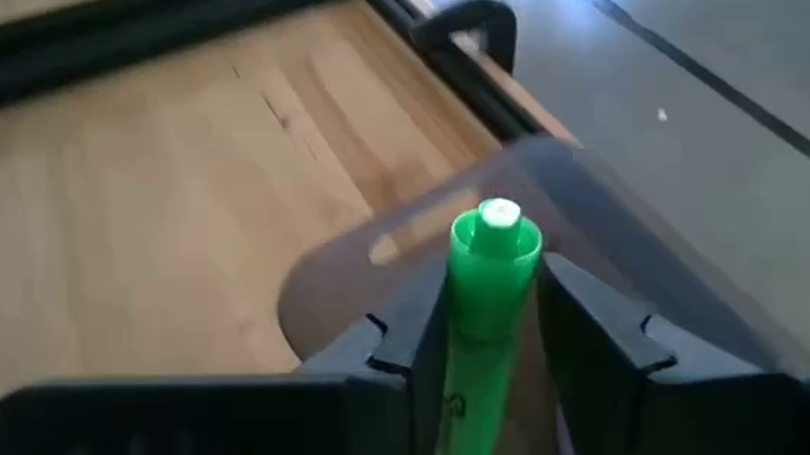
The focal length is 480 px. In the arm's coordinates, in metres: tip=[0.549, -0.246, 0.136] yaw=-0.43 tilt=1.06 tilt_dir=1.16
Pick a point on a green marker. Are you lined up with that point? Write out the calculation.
Green marker: pixel (491, 267)
Going straight down, the gripper lands at: (498, 273)
Error right in the image ~ -0.003 m
Error up in the image ~ -0.009 m
Image right, in the arm's axes = (cos(yaw), sin(yaw)) = (cos(-0.43), sin(-0.43)) = (0.909, -0.417)
Image up, in the arm's axes = (-sin(yaw), cos(yaw)) = (0.417, 0.909)
Move = error right * image right + error up * image up = -0.003 * (0.909, -0.417) + (-0.009) * (0.417, 0.909) = (-0.006, -0.007) m
New position = tip + move = (0.549, -0.246) + (-0.006, -0.007) = (0.543, -0.253) m
Distance to move = sqrt((-0.006)**2 + (-0.007)**2) = 0.009 m
Lined up (within 0.02 m)? 0.009 < 0.02, so yes
